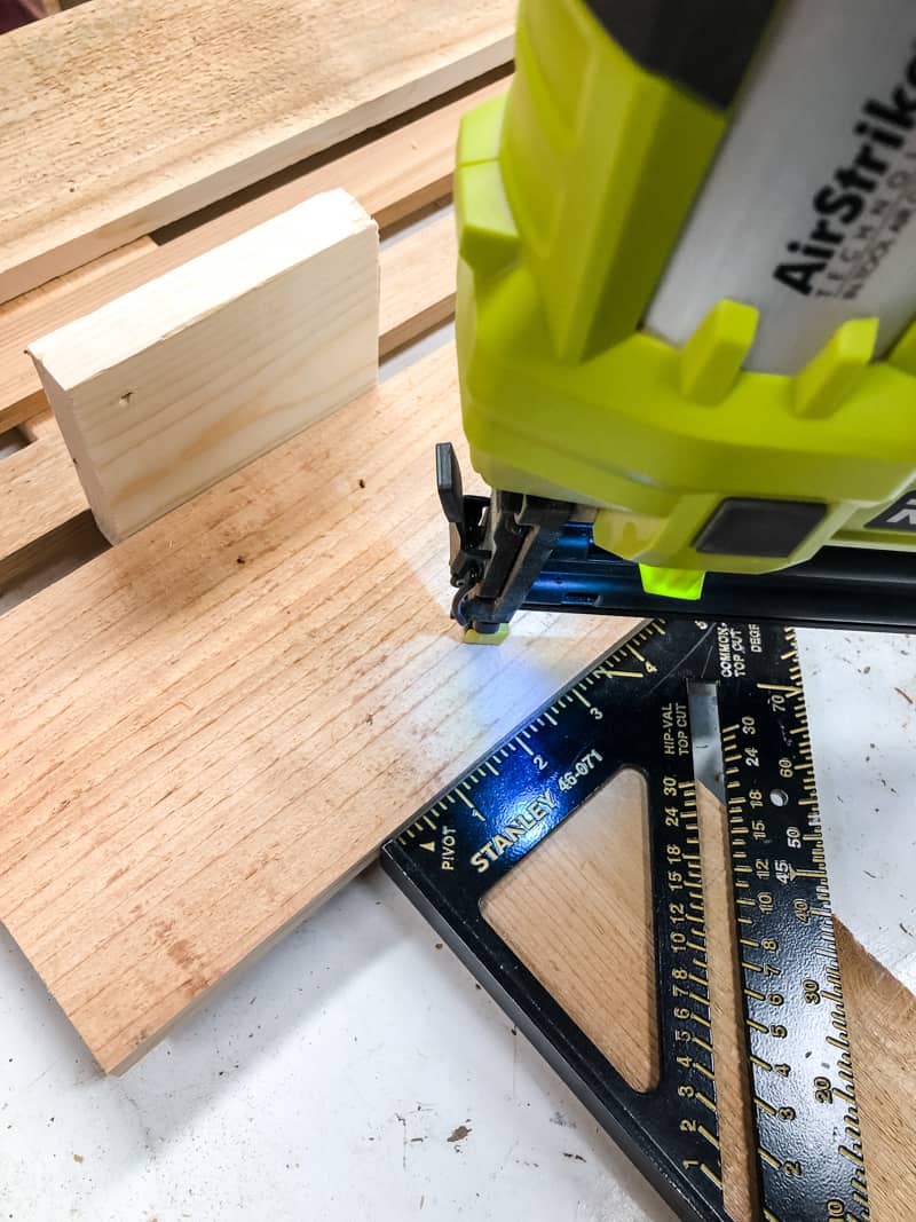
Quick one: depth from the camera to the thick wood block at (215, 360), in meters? 0.457 m
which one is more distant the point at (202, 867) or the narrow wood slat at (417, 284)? the narrow wood slat at (417, 284)
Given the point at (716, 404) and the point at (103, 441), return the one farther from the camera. the point at (103, 441)
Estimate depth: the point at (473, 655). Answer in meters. 0.484 m
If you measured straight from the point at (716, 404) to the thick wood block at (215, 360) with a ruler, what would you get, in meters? 0.218 m
